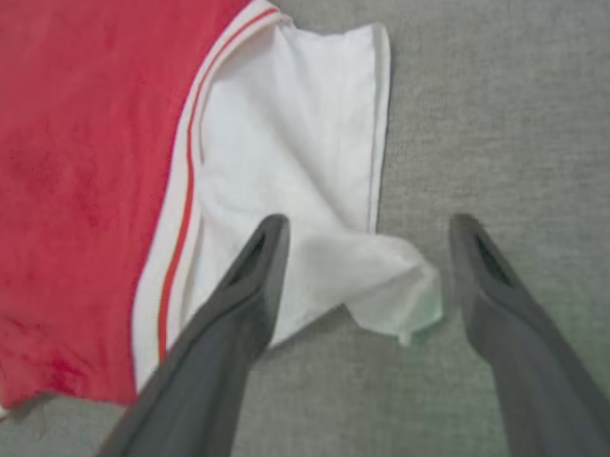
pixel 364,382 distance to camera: 12.9 centimeters
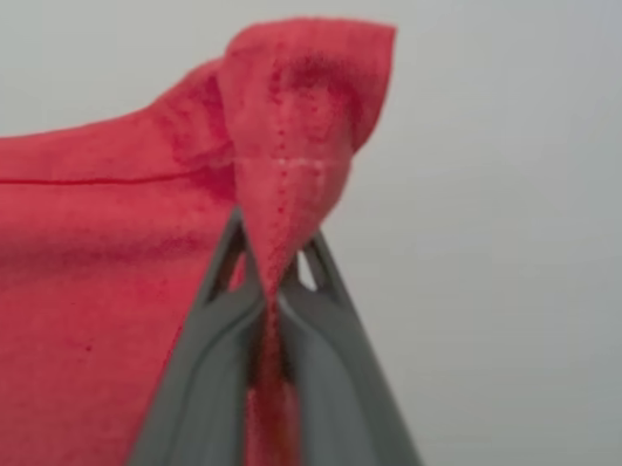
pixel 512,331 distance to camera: 47.7 centimeters
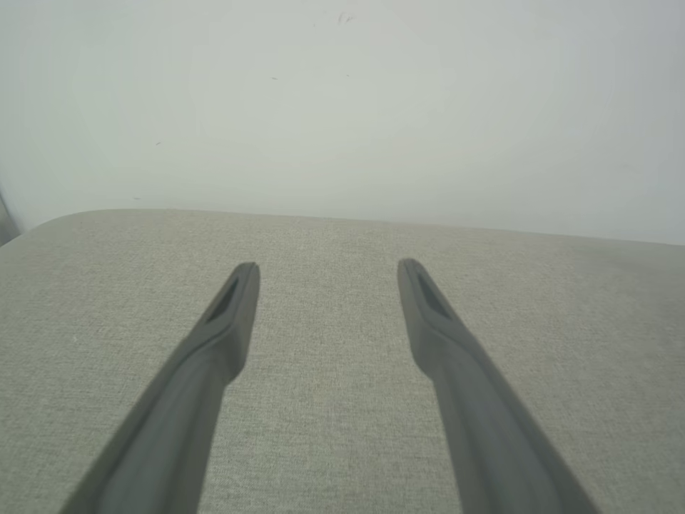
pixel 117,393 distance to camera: 23.1 centimeters
